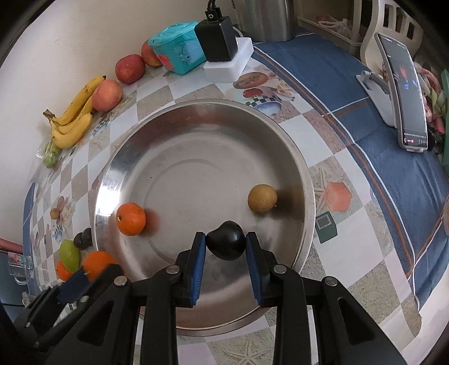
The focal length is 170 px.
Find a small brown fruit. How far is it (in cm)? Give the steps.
Position in the image: (262, 196)
Opposite edges: (247, 199), (277, 199)
Span in pixels = 277 - 247 = 30 px
True span ≈ 2.5 cm
Distance from the camera = focal length * true span / span in pixels = 170 * 2.5 / 30 = 14.2 cm
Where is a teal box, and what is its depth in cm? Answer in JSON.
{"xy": [175, 55], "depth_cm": 20.4}
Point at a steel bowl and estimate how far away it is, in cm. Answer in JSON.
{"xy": [190, 164], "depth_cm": 18.6}
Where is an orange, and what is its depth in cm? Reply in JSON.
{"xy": [130, 216], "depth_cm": 15.5}
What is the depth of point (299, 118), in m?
0.171
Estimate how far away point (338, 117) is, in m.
0.159
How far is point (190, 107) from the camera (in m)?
0.174
